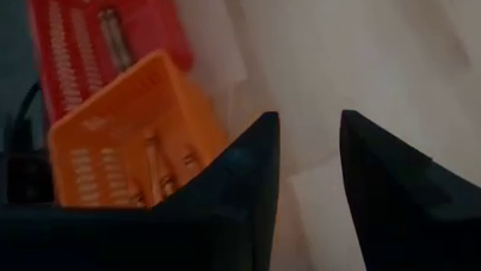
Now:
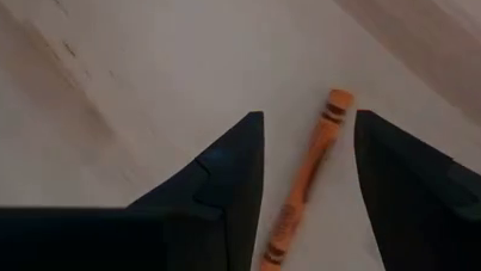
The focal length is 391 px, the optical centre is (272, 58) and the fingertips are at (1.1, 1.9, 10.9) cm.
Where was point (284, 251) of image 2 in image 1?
out of view
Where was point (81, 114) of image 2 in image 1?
[448, 47]
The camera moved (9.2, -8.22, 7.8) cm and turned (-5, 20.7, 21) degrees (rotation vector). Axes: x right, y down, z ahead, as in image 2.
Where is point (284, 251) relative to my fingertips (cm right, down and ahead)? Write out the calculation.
Same point in image 1: out of view, so can't triangulate
Depth by eye ≈ 16.2 cm
Right of the camera = (x - centre x) × depth / focal length = (284 - 272) × 16.2 / 391 = 0.5 cm
Down from the camera = (y - centre y) × depth / focal length = (251 - 58) × 16.2 / 391 = 8.0 cm
Offset = (right, down, depth) - fingertips = (0.5, 8.0, 16.2) - (1.1, 1.9, 10.9) = (-0.6, 6.1, 5.3) cm
Between the fingers? no
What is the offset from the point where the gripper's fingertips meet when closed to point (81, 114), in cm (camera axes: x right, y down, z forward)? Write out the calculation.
Same point in image 1: (448, 47)
Lens distortion: small
Without the rotation = (448, 47) rotated by (5, -20.7, -21) degrees = (280, -18)
Parallax in x = 280 - 81 = 199 px
Pixels from centre = 280 - 272 = 8 px
Depth = (focal length × move right - pixels from centre × move ahead) / parallax = (391 × 9.2 - 8 × 7.8) / 199 = (3597.2 - 62.4) / 199 = 3534.8 / 199 = 17.8 cm
Right of the camera = (x - centre x) × depth / focal length = (81 - 272) × 17.8 / 391 = -8.7 cm
Down from the camera = (y - centre y) × depth / focal length = (114 - 58) × 17.8 / 391 = 2.5 cm
Offset = (right, down, depth) - fingertips = (-8.7, 2.5, 17.8) - (1.1, 1.9, 10.9) = (-9.8, 0.6, 6.9) cm
Between the fingers? no
